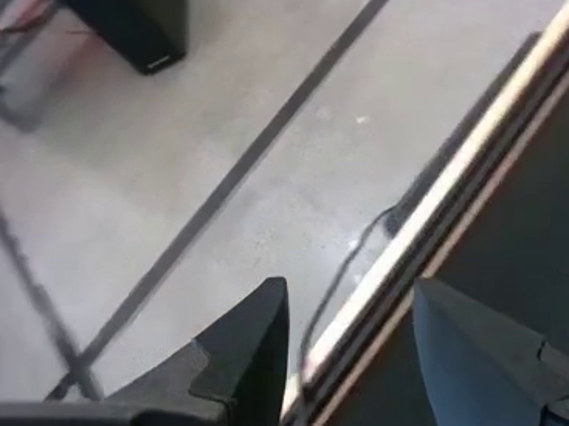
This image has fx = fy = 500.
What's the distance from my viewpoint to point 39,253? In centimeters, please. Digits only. 214
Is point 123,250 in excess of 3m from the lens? nope
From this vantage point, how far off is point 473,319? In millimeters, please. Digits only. 81
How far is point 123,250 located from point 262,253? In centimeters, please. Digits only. 63
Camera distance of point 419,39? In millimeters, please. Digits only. 1634
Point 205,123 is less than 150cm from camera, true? nope
